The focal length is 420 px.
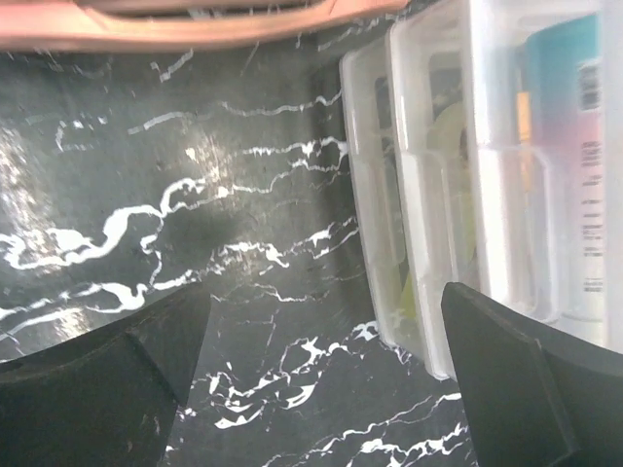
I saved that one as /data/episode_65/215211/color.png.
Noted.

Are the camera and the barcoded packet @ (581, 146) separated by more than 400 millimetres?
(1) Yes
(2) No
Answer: 2
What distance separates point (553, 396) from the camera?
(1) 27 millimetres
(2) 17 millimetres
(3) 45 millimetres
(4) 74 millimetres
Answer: 4
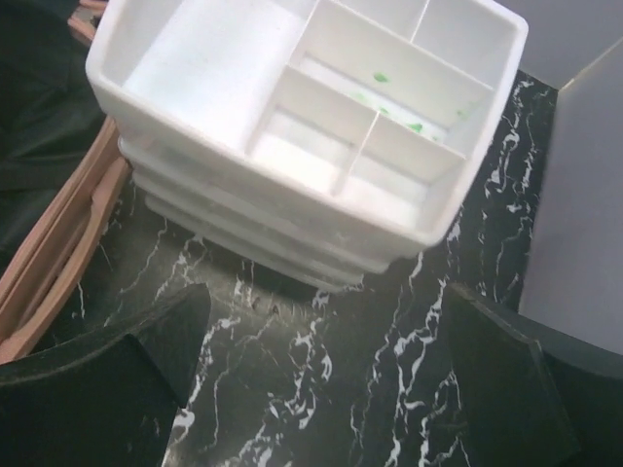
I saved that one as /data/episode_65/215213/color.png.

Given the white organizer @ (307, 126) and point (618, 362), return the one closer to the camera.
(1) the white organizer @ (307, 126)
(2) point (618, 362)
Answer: 2
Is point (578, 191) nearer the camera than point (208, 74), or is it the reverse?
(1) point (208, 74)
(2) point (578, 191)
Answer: 1
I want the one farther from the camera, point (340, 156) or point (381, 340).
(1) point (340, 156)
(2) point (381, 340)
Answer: 2
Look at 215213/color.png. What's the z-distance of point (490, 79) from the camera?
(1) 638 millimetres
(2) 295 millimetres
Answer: 2
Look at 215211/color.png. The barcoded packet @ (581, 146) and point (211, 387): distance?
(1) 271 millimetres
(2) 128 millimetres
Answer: 1
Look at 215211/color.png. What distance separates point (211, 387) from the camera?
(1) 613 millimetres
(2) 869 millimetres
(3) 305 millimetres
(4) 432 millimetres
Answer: 3
